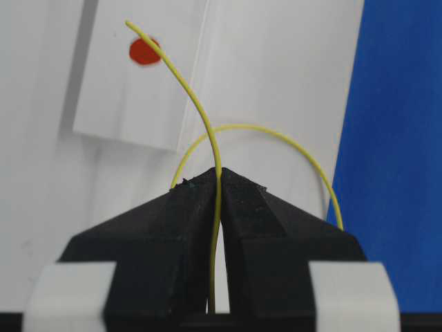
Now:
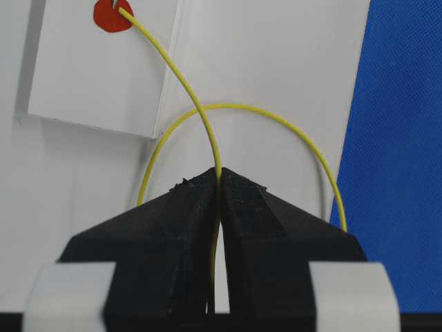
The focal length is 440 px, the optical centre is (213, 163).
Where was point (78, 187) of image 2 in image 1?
[112, 194]
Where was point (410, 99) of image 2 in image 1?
[395, 119]
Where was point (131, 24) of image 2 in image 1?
[160, 58]
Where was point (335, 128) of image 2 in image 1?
[330, 144]
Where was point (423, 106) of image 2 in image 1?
[406, 124]
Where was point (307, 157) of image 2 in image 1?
[307, 168]
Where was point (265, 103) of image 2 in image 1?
[270, 122]
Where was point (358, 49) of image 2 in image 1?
[349, 77]
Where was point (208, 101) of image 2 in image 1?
[222, 121]
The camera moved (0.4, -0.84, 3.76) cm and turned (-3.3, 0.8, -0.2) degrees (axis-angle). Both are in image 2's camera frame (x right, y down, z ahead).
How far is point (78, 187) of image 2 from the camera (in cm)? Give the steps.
In image 1: (112, 194)
Lens distortion: small
Without the rotation = (112, 194) rotated by (3.3, -0.8, 0.2) degrees = (106, 168)
Disparity in x = 106 − 78 = 28 px
Pixels from centre = 106 − 213 = -107 px
Depth = (focal length × move right − pixels from centre × move ahead) ÷ disparity = (440 × 0.4 − (-107) × 3.76) ÷ 28 = (176 − (-402.32)) ÷ 28 = 578.32 ÷ 28 = 20.7 cm
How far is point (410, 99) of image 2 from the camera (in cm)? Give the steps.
In image 1: (395, 119)
Lens distortion: small
Without the rotation = (395, 119) rotated by (3.3, -0.8, 0.2) degrees = (389, 94)
Disparity in x = 389 − 410 = -21 px
Pixels from centre = 389 − 213 = 176 px
Depth = (focal length × move right − pixels from centre × move ahead) ÷ disparity = (440 × 0.4 − 176 × 3.76) ÷ (-21) = (176 − 661.76) ÷ (-21) = -485.76 ÷ (-21) = 23.1 cm
